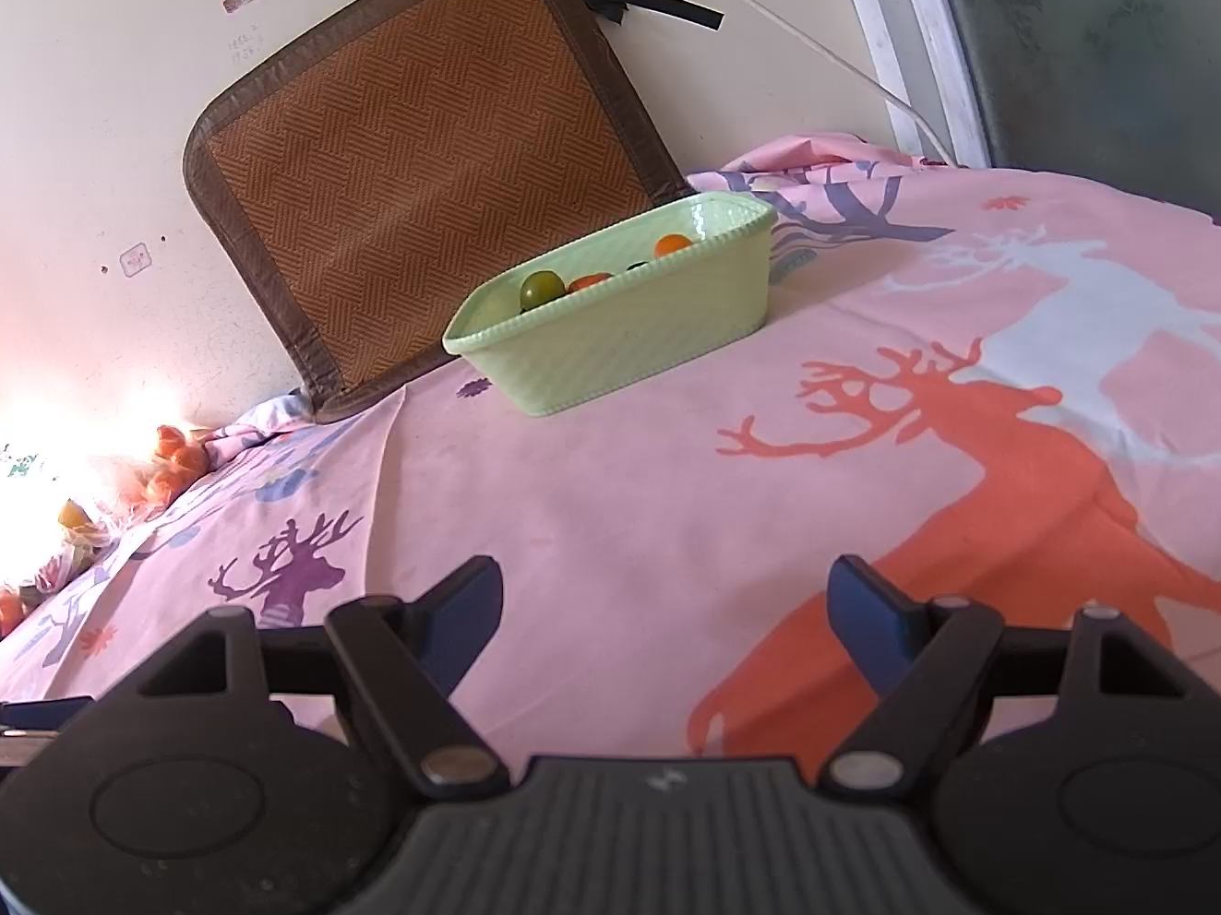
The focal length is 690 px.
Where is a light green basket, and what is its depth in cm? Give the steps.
Location: (628, 327)
Edges: (474, 366), (769, 243)
Size in the image = √((769 - 474)² + (366 - 243)²) = 320 px
Physical size ≈ 14.7 cm
Distance = focal length × physical size / size in the image = 690 × 14.7 / 320 = 31.7 cm
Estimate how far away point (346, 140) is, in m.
0.516
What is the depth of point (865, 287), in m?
0.330
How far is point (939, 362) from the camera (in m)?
0.245
